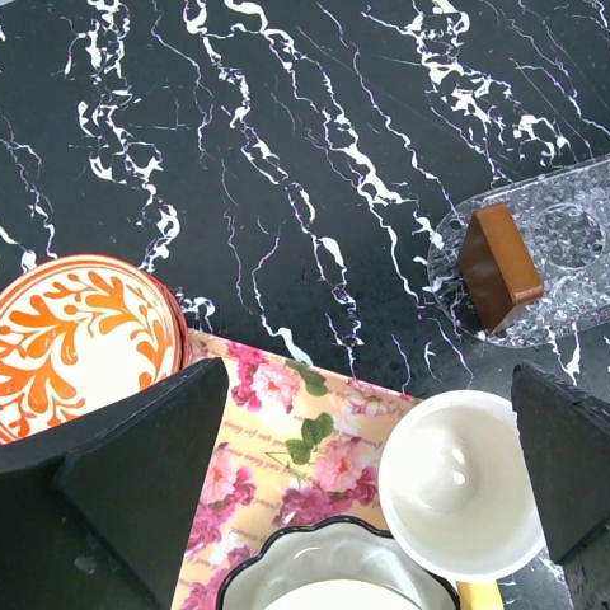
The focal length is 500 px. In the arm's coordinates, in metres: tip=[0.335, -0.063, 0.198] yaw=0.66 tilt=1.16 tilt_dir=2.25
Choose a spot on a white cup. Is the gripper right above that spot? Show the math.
White cup: at (460, 483)
Spot straight below the gripper: (377, 421)
Error right in the image ≈ 0.050 m
Error up in the image ≈ -0.037 m
Image right, in the arm's axes = (cos(yaw), sin(yaw)) = (cos(0.66), sin(0.66)) = (0.790, 0.613)
Image up, in the arm's axes = (-sin(yaw), cos(yaw)) = (-0.613, 0.790)
Move = error right * image right + error up * image up = 0.050 * (0.790, 0.613) + (-0.037) * (-0.613, 0.790) = (0.062, 0.001) m
Target = tip + move = (0.335, -0.063) + (0.062, 0.001) = (0.397, -0.062) m
Distance to move = sqrt(0.062^2 + 0.001^2) = 0.062 m
Lined up (within 0.02 m)? 0.062 >= 0.02, so no
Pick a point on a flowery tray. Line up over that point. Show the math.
Flowery tray: at (289, 445)
Spot straight below the gripper: (377, 421)
Error right in the image ≈ -0.057 m
Error up in the image ≈ -0.015 m
Image right, in the arm's axes = (cos(yaw), sin(yaw)) = (cos(0.66), sin(0.66)) = (0.790, 0.613)
Image up, in the arm's axes = (-sin(yaw), cos(yaw)) = (-0.613, 0.790)
Move = error right * image right + error up * image up = -0.057 * (0.790, 0.613) + (-0.015) * (-0.613, 0.790) = (-0.036, -0.047) m
Target = tip + move = (0.335, -0.063) + (-0.036, -0.047) = (0.299, -0.110) m
Distance to move = sqrt((-0.036)^2 + (-0.047)^2) = 0.059 m
Lined up to begin with (within 0.02 m)? 0.059 >= 0.02, so no
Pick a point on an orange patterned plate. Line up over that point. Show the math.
Orange patterned plate: at (73, 331)
Spot straight below the gripper: (377, 421)
Error right in the image ≈ -0.192 m
Error up in the image ≈ 0.051 m
Image right, in the arm's axes = (cos(yaw), sin(yaw)) = (cos(0.66), sin(0.66)) = (0.790, 0.613)
Image up, in the arm's axes = (-sin(yaw), cos(yaw)) = (-0.613, 0.790)
Move = error right * image right + error up * image up = -0.192 * (0.790, 0.613) + 0.051 * (-0.613, 0.790) = (-0.183, -0.077) m
Target = tip + move = (0.335, -0.063) + (-0.183, -0.077) = (0.152, -0.140) m
Distance to move = sqrt((-0.183)^2 + (-0.077)^2) = 0.199 m
Lined up to begin with (within 0.02 m)? 0.199 >= 0.02, so no
